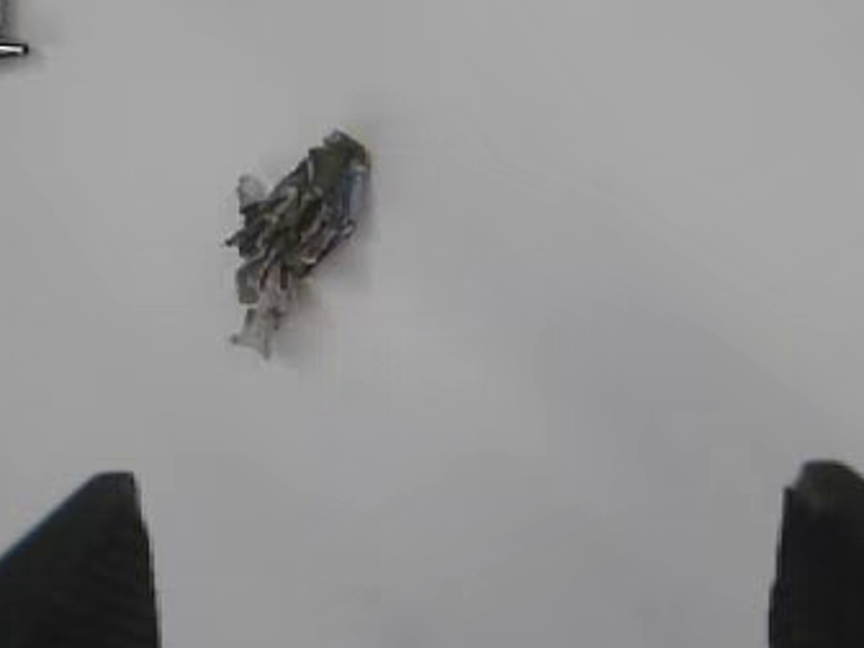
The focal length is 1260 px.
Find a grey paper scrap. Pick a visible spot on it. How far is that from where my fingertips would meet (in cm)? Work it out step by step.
Where the fingertips would meet: at (456, 503), depth ≈ 12.1 cm
Grey paper scrap: at (297, 222), depth ≈ 29.3 cm
Forward = object depth - fingertip depth = 29.3 - 12.1 = 17.2 cm
Right of the fingertips ≈ -3.9 cm
Down from the fingertips ≈ -2.9 cm
Distance = √(forward² + right² + down²) = √(17.2² + (-3.9)² + (-2.9)²) = 17.9 cm
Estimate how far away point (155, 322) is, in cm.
30.9
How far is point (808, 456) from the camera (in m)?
0.286
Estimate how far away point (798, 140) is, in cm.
29.5
